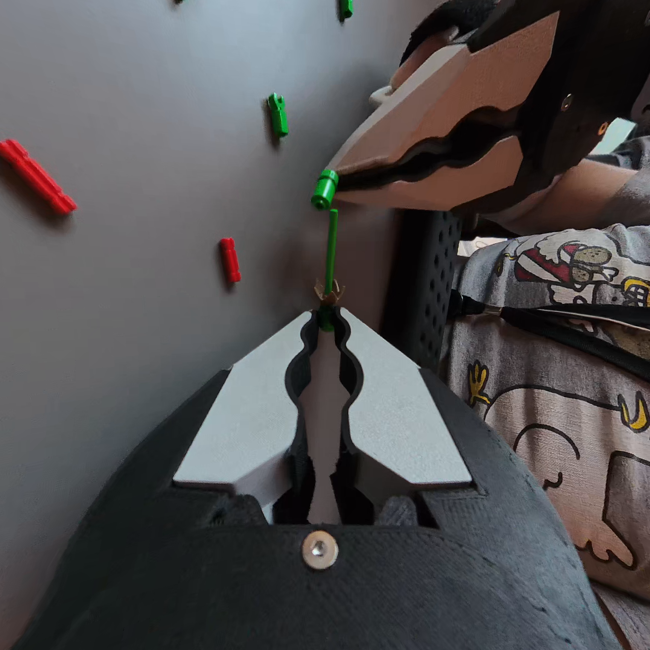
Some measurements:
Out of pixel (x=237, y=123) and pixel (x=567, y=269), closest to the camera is pixel (x=237, y=123).
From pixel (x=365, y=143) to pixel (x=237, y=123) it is 0.048m.
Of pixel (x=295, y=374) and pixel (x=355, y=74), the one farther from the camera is pixel (x=355, y=74).
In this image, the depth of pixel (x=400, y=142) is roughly 0.118m.
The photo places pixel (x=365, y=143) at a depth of 0.119m.
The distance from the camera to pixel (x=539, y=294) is 0.292m.
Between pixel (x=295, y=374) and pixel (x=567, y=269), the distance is 0.316m.
